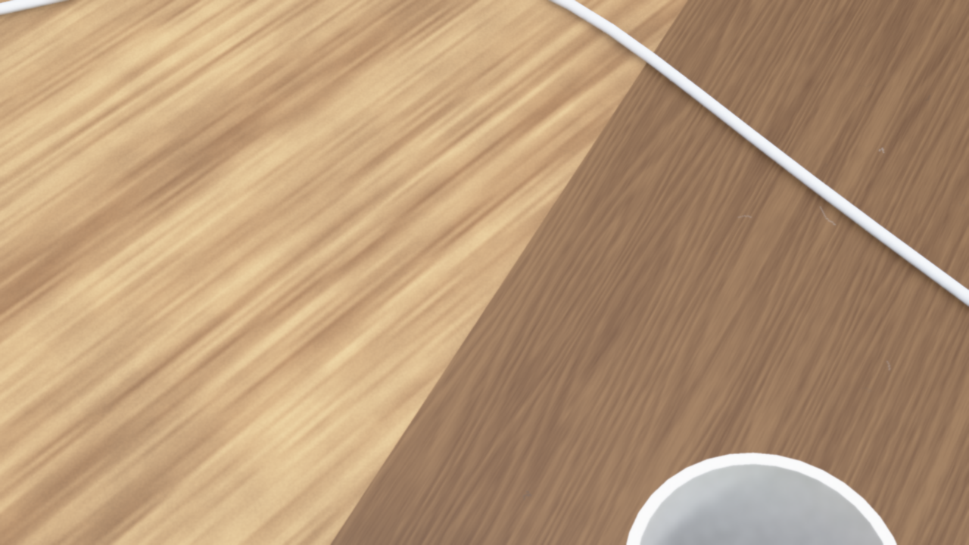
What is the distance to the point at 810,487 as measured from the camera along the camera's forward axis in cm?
39.0

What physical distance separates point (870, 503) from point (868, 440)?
0.077ft

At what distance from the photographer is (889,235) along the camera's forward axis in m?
0.555

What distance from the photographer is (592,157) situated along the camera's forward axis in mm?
580

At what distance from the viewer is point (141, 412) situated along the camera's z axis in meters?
0.513

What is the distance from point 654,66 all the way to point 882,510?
0.666 feet

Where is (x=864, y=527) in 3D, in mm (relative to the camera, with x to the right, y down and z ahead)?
(96, 64, 383)

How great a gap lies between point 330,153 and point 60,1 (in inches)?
5.45

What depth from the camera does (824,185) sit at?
0.568 metres

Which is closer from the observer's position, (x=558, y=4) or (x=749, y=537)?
(x=749, y=537)

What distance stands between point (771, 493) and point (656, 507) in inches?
1.49

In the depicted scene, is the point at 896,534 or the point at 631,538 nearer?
the point at 631,538

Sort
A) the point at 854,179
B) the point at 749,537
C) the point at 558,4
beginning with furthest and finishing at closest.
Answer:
the point at 558,4 → the point at 854,179 → the point at 749,537

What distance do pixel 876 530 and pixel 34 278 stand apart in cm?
31.3

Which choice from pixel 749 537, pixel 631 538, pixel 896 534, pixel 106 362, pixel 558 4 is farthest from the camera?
pixel 558 4

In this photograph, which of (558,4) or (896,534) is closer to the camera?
(896,534)

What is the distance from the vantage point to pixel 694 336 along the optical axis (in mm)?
534

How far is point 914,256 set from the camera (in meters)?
0.550

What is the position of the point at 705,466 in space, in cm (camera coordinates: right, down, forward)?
(5.6, 5.0, 38.8)

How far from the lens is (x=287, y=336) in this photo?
531mm

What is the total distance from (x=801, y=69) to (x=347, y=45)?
183 mm

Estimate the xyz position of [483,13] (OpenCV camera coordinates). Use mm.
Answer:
(0, -107, 623)

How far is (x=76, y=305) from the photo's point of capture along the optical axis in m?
0.537
